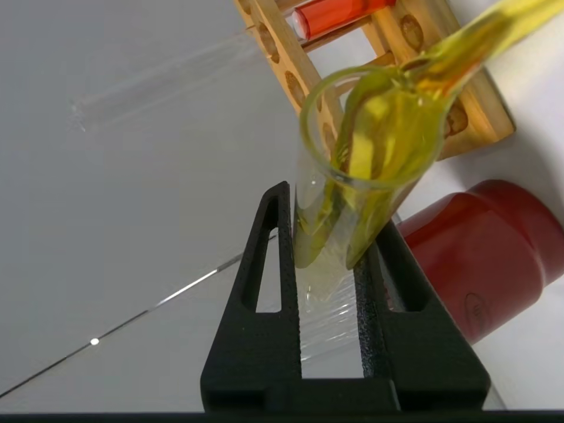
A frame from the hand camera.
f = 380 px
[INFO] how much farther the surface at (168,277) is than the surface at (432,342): 32.0 cm
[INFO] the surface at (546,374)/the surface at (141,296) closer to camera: the surface at (546,374)
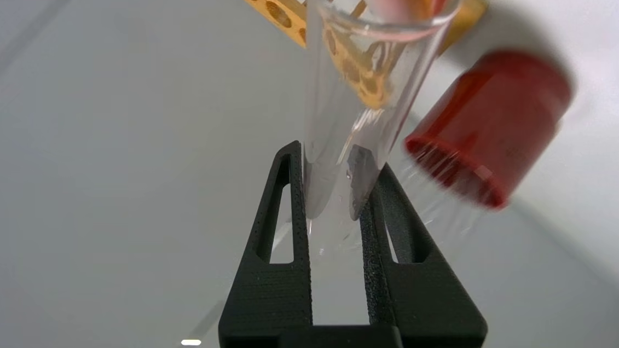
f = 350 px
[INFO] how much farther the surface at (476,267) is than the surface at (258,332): 37.5 cm
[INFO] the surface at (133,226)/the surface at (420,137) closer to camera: the surface at (420,137)
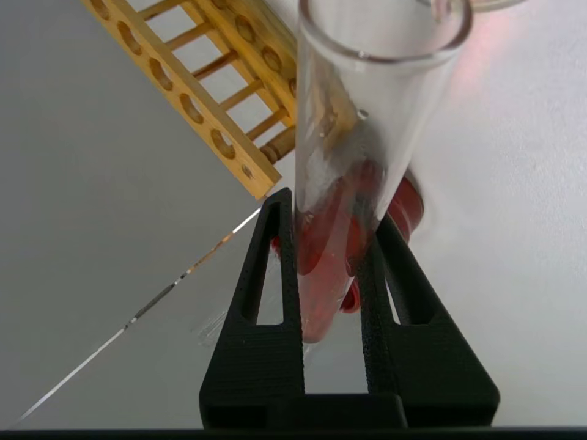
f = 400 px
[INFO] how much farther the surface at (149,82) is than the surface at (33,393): 9.3 cm
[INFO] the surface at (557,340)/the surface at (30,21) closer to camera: the surface at (557,340)
